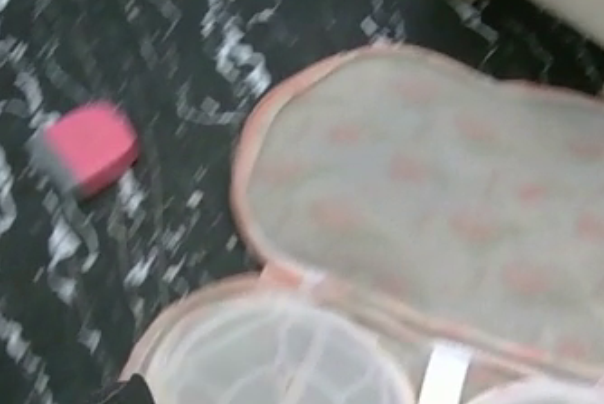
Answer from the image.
Q: Do you know how wide the pink eraser at column 82, row 145 is? [centimetres]
A: 5.3
